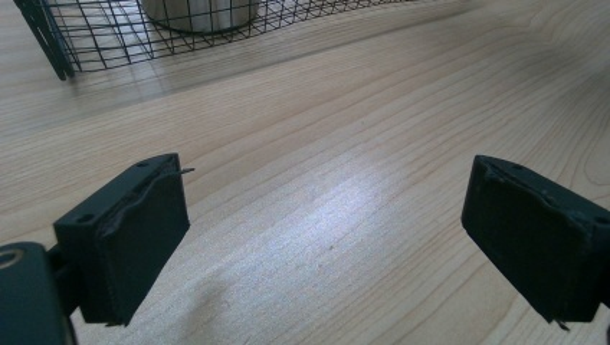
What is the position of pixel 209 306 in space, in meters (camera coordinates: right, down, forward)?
(-0.036, 0.052, 0.119)

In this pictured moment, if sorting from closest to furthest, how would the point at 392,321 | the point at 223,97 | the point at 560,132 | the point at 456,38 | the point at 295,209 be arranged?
the point at 392,321 → the point at 295,209 → the point at 223,97 → the point at 560,132 → the point at 456,38

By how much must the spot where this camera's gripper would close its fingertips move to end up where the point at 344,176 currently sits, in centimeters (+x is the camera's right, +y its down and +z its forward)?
(1.1, -0.4, 5.1)

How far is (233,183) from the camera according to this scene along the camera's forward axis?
153 mm

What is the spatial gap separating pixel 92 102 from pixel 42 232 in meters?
0.078

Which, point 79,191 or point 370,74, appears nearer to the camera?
point 79,191

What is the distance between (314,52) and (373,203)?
12.7 cm

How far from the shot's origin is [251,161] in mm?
162

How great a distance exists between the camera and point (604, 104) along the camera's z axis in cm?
23.5

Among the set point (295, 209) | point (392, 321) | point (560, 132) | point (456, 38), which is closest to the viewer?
point (392, 321)

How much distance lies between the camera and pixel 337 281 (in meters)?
0.131

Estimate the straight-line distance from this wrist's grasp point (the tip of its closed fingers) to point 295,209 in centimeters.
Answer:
4.0

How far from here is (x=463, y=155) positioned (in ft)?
0.603

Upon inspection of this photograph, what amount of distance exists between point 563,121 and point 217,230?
0.793 feet

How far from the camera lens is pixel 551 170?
0.611 ft

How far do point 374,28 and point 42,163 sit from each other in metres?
0.244

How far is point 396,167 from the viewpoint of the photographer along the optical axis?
0.563 feet

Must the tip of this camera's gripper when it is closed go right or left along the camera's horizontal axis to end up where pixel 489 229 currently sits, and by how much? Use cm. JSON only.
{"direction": "right", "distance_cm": 4.0}

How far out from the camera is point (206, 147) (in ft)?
0.536

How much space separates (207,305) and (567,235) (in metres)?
0.113

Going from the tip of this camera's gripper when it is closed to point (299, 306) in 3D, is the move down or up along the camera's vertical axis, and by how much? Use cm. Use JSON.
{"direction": "down", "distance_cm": 4.7}

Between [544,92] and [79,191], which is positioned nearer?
[79,191]

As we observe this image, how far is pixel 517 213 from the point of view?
0.074 meters

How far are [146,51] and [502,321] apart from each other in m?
0.246

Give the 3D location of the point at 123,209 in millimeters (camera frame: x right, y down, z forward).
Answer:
(-40, 8, 68)

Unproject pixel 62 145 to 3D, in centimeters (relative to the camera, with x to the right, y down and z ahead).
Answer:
(-11.9, -1.3, 15.3)

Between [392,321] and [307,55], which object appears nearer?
[392,321]
